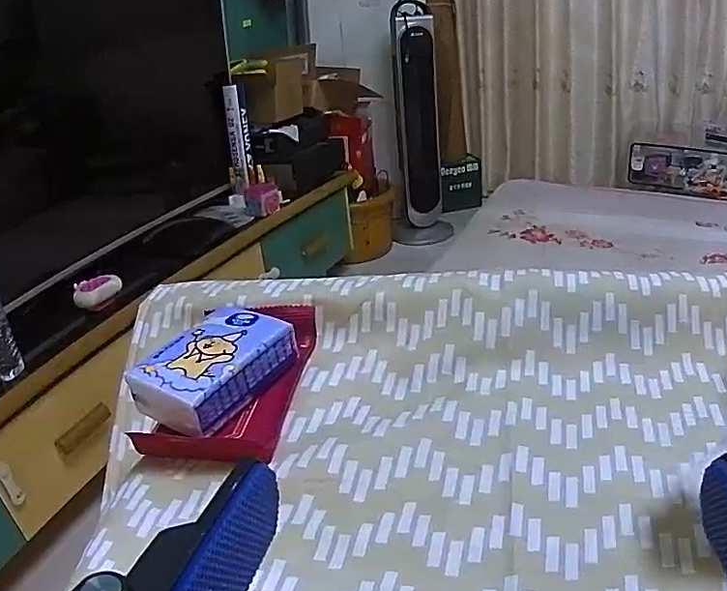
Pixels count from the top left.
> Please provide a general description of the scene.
The photo shows an indoor room with a cloth-covered surface in the foreground, patterned with white rectangles on beige, on which a blue and white package with a cartoon character rests on a red packet. To the left, a large dark screen stands on a low cabinet holding various items, with cardboard boxes stacked towards the back. A tower-shaped appliance, pale curtains and a surface covered with a floral cloth are visible in the background.
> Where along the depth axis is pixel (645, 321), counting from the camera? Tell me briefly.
Pixel (645, 321) appears at a camera distance of 29.0 cm.
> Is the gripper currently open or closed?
The gripper is open.
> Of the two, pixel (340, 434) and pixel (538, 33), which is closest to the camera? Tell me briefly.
Of pixel (340, 434) and pixel (538, 33), the shallower in depth is pixel (340, 434).
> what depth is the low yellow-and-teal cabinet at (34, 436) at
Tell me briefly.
The distance from the camera to the low yellow-and-teal cabinet at (34, 436) is 105.0 cm.
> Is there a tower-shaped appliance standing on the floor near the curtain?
Yes, there is.
